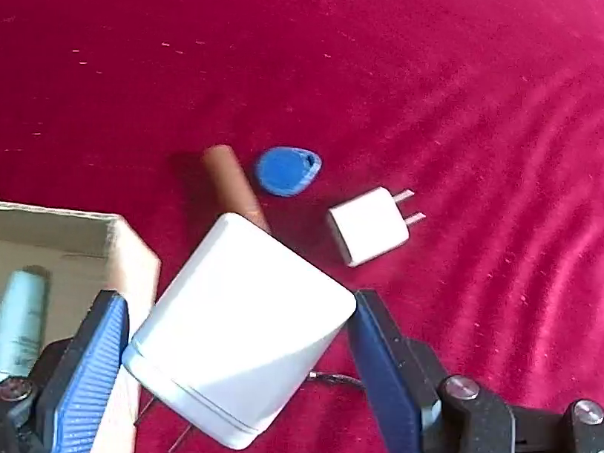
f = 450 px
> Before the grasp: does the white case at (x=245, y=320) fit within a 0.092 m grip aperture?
Yes.
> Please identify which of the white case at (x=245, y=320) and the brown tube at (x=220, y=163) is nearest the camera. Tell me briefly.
The white case, it seems.
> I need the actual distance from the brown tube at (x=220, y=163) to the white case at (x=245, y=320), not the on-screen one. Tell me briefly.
0.138 m or so.
